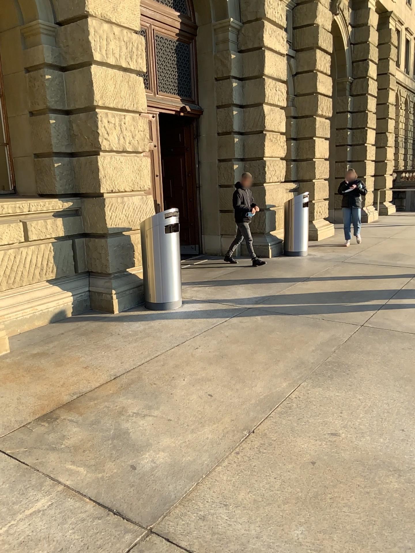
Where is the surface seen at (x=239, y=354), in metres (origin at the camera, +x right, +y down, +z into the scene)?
(0.31, 0.79, 4.33)

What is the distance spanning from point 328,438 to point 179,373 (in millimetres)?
1459

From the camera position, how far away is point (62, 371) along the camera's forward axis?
4.08 m

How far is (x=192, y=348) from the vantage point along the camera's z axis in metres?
4.54

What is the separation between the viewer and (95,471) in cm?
266

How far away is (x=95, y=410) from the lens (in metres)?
3.36

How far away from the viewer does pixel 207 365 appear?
4102 mm

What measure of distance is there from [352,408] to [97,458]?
5.79 feet

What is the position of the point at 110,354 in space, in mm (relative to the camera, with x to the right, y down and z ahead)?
(-939, 818, 4469)

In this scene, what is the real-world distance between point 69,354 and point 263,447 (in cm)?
242

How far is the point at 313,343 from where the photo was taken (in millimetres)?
4488

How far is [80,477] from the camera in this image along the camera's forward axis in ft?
8.55

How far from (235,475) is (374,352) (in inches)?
83.4

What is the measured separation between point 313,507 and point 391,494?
43 cm

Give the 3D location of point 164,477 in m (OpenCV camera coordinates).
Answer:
(-0.24, 1.17, 2.60)

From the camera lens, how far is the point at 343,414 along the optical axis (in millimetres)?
3172

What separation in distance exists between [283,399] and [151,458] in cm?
112

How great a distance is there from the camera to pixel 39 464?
272 cm
